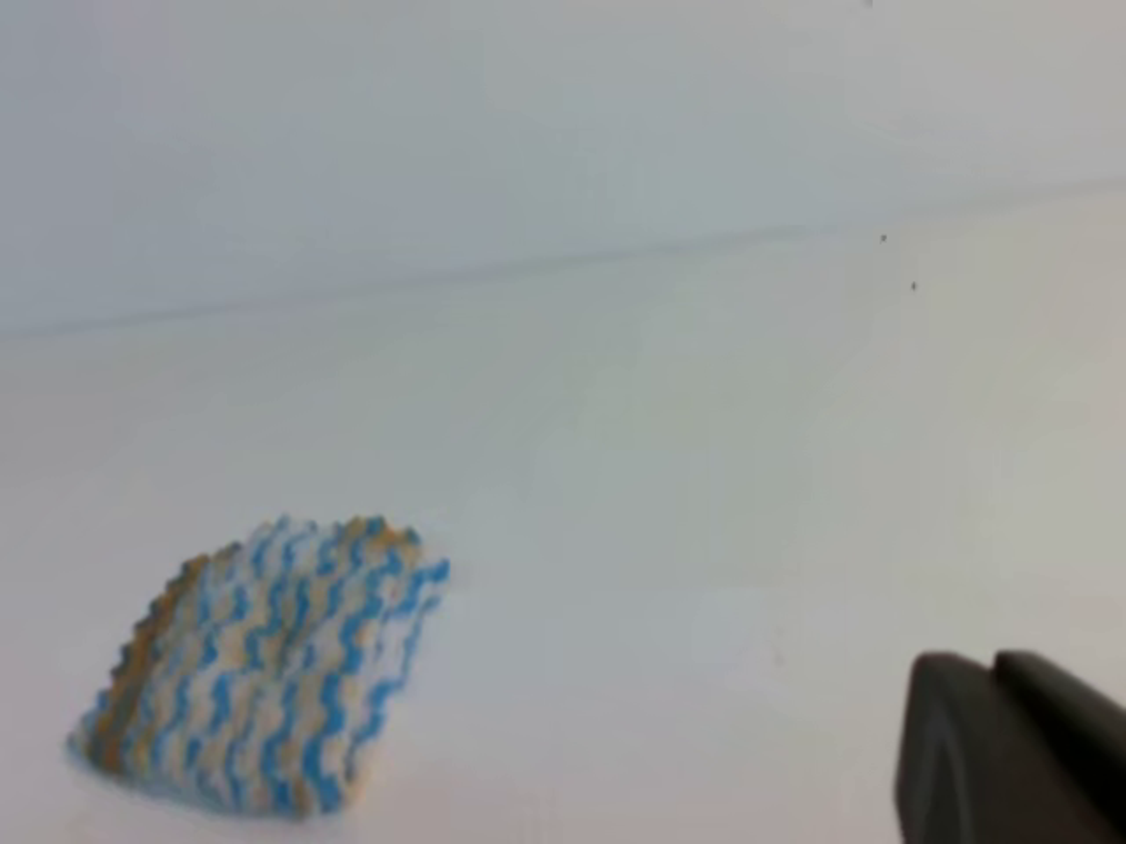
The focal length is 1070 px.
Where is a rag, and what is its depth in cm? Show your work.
Location: (266, 662)
Edge pixels: (190, 802), (329, 524)
Span in pixels = sqrt((329 - 190)**2 + (802 - 524)**2) = 311 px
True span ~ 10.4 cm
Depth = focal length * true span / span in pixels = 1070 * 10.4 / 311 = 35.8 cm
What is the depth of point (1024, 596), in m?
0.348
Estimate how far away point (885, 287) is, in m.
0.536
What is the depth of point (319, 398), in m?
0.485
